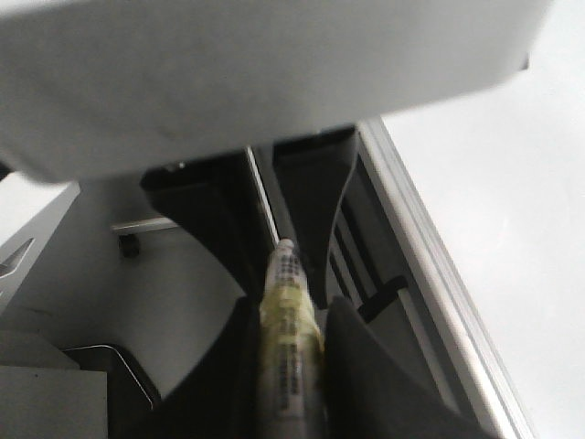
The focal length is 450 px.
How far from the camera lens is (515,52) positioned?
55 mm

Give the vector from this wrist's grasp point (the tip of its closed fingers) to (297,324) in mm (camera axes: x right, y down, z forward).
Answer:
(0, -3, -2)

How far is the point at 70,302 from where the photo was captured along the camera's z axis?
1066 millimetres

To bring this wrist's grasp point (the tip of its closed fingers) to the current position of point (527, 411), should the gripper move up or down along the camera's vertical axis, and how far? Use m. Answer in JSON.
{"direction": "down", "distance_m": 0.081}

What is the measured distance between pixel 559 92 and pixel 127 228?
3.542 ft

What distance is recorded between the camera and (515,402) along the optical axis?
255mm

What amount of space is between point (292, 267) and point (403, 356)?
334 mm

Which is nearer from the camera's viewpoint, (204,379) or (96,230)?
(204,379)

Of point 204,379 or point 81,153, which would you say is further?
point 204,379

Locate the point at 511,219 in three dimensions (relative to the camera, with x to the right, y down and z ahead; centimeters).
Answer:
(13.5, 0.6, 28.4)

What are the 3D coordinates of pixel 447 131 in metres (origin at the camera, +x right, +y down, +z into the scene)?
(0.107, -0.056, 0.319)

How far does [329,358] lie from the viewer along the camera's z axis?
92 mm

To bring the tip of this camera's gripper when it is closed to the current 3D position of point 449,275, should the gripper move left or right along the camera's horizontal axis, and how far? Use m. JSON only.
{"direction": "right", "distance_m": 0.098}

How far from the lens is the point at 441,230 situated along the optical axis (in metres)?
0.301

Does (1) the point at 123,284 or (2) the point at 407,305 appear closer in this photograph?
(2) the point at 407,305

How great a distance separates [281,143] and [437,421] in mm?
72

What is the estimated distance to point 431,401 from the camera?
7.1 cm

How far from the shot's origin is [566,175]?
0.276 metres

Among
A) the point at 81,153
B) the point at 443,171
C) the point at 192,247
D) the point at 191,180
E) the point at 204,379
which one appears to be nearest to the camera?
the point at 81,153

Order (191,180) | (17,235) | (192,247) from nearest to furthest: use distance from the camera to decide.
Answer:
1. (191,180)
2. (17,235)
3. (192,247)

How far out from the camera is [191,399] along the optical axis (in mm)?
71

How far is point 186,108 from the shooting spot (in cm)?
4.1

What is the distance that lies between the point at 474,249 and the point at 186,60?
28.4 cm

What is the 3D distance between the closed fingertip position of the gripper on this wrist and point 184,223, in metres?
0.046

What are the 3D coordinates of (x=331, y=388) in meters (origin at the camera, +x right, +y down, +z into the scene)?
(0.007, 0.036, 0.091)

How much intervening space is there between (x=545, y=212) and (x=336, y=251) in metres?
0.278

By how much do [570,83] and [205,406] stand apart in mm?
311
